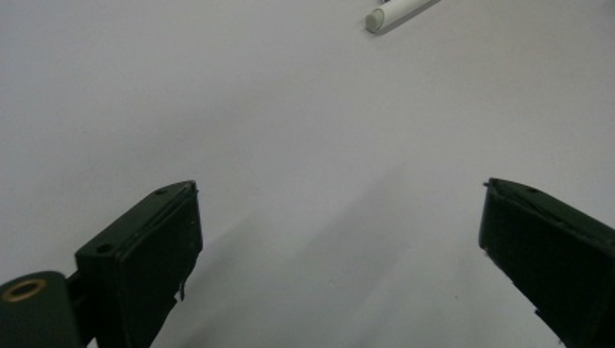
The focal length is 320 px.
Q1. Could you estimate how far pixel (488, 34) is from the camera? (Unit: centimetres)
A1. 21.2 cm.

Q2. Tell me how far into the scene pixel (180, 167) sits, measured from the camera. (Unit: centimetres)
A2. 13.6 cm.

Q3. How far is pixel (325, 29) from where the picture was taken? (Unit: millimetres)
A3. 194 mm.

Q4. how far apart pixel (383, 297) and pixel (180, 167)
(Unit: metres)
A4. 0.099 m.

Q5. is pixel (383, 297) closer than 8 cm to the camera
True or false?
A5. False.

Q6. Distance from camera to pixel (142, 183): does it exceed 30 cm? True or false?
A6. False.

